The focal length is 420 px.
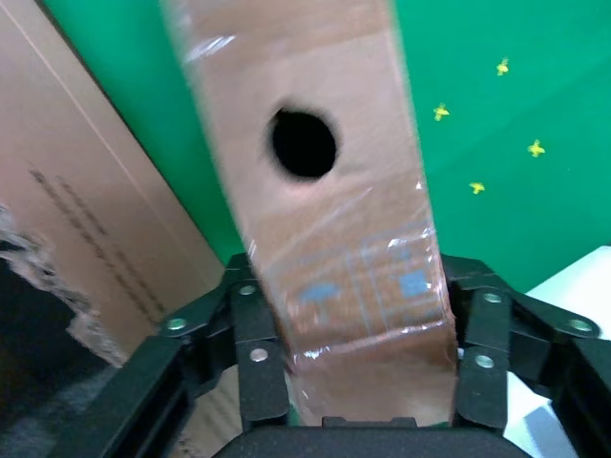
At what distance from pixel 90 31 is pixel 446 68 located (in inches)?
10.13

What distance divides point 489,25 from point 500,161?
107 millimetres

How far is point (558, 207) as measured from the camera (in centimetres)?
35.5

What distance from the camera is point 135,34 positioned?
0.292 meters

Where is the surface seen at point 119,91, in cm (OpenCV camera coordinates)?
(-13.1, -9.8, 30.0)

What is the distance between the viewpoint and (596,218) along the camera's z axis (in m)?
0.360

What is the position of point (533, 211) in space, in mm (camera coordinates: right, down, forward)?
(200, -16, 354)

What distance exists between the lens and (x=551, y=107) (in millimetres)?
333

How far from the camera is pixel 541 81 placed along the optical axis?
327 mm

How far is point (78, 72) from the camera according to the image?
27.2 centimetres

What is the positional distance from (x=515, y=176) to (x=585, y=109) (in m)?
0.080

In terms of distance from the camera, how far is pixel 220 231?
1.107 ft

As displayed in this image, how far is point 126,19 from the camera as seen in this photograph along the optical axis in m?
0.289
